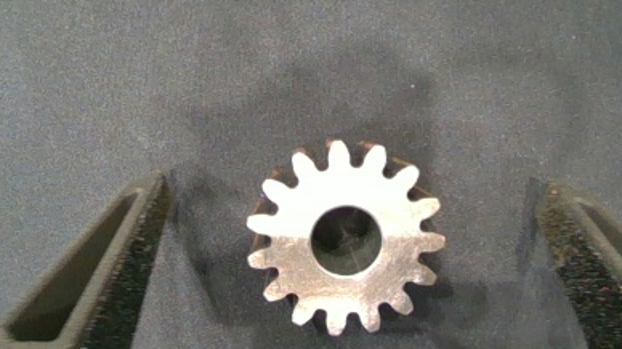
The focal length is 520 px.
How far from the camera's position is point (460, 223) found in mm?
137

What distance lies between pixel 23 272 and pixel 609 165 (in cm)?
15.7

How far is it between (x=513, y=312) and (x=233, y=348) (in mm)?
77

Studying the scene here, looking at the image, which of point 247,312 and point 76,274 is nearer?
point 76,274

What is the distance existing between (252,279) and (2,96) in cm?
7.7

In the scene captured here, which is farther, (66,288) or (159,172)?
(159,172)

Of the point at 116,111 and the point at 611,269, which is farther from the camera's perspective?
the point at 116,111

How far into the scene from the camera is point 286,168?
0.436ft

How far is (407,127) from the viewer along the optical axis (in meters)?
0.134

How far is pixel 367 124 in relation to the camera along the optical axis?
0.134m

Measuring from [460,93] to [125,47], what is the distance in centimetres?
8.4

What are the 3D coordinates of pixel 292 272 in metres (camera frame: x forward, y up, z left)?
(0.110, -0.021, 0.004)

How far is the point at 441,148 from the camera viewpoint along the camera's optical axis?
0.135 meters

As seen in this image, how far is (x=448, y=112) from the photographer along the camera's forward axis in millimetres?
134

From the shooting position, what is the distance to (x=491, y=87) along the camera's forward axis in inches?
5.28

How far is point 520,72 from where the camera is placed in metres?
0.134

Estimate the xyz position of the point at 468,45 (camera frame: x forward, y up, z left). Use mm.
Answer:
(133, 32, -40)

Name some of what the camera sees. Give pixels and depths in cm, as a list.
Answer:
- loose silvery planetary gear (345,234): 13.0 cm
